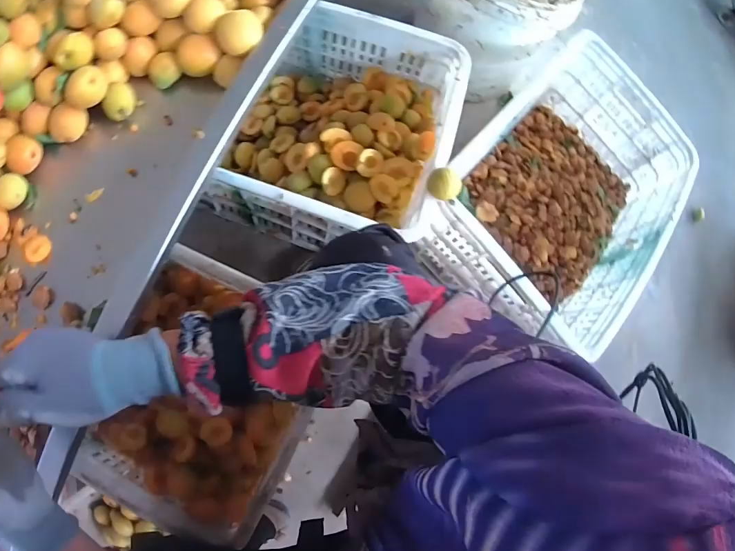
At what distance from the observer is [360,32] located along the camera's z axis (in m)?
0.62

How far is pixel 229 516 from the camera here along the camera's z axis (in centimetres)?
48.9

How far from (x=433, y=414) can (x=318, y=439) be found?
1.946 ft

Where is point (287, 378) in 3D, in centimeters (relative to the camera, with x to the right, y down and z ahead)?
(-4.8, 6.5, 25.8)

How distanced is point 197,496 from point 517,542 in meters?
0.51

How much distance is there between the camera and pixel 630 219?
794 mm

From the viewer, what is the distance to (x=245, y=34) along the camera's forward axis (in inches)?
14.06

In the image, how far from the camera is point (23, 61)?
0.29 m

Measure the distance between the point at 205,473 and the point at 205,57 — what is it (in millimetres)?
531

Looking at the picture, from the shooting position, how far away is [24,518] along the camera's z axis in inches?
7.27

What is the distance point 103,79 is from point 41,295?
0.781 feet

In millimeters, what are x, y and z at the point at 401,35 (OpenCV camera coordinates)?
(68, -388, 615)

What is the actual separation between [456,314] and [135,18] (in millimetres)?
424

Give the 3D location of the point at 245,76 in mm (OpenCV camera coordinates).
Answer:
(-111, -185, 352)

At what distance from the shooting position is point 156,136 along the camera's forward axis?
0.39 metres

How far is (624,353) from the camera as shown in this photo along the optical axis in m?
0.87

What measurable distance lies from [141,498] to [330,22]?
31.05 inches

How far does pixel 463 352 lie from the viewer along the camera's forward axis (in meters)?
0.23
